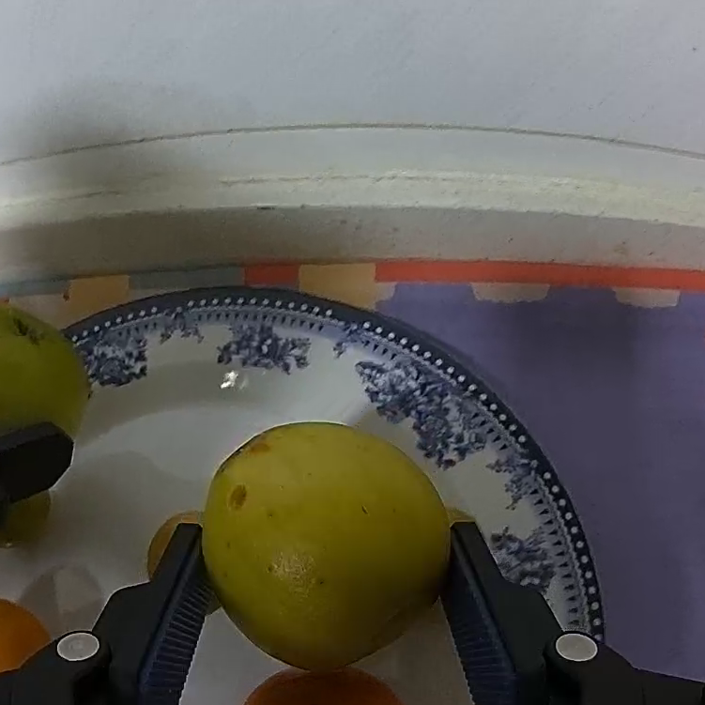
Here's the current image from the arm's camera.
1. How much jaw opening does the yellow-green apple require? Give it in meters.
0.046 m.
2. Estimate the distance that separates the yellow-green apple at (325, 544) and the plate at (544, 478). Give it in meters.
0.083 m.
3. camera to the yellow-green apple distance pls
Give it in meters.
0.095 m.
